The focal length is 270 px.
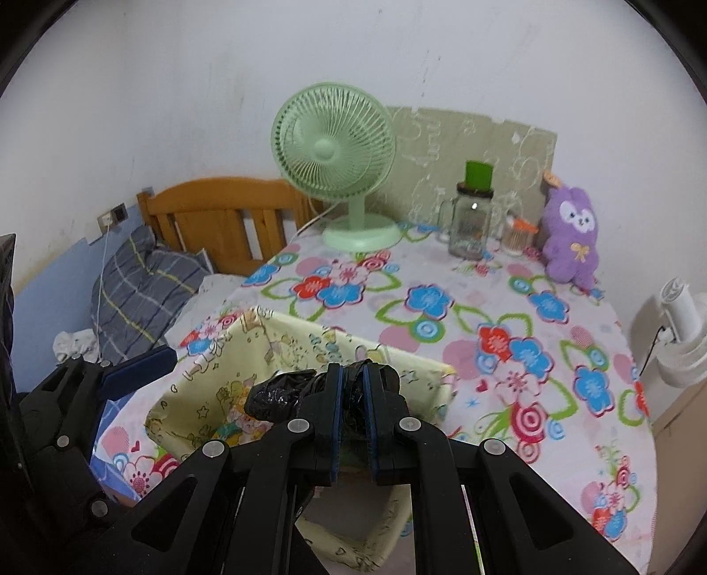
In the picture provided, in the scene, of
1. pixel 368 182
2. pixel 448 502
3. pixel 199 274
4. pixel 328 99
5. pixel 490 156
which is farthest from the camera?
pixel 199 274

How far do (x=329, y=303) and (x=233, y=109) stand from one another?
658 millimetres

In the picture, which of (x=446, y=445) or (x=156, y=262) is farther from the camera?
(x=156, y=262)

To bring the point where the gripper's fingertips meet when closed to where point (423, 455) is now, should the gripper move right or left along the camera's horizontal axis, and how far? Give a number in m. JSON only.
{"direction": "right", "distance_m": 0.018}

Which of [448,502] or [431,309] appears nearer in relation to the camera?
[448,502]

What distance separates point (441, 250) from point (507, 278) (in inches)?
5.85

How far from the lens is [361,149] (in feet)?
1.22

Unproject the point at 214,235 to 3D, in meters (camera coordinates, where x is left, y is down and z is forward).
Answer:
(0.494, -0.243, 0.873)

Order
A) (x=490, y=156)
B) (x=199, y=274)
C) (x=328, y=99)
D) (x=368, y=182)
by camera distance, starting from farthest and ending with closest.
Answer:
(x=199, y=274) → (x=490, y=156) → (x=368, y=182) → (x=328, y=99)

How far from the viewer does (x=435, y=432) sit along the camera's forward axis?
0.240 ft

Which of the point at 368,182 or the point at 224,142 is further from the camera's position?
the point at 224,142

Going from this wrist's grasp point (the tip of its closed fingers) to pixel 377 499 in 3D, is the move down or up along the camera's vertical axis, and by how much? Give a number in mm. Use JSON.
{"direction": "down", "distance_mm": 131}

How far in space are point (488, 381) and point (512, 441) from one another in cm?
8.1

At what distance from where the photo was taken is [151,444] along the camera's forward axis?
220mm

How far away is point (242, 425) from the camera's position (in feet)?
0.73

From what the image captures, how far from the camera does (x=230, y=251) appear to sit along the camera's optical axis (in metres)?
0.89

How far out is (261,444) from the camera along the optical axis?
0.07m

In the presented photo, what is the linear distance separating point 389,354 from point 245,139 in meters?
0.74

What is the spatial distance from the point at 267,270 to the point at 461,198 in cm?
38.3

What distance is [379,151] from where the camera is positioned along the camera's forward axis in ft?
1.23

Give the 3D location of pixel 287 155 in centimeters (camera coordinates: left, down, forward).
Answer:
(11.0, -25.5, 41.1)

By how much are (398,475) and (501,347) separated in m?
0.31

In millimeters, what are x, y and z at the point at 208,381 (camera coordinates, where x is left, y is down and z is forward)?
(125, 69, 208)

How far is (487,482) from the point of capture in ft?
0.18

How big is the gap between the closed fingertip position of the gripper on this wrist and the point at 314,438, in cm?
5.5

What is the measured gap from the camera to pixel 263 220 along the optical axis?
0.76 m

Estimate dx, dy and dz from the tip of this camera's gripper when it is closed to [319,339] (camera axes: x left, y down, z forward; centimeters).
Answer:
(2.8, -0.6, 10.0)
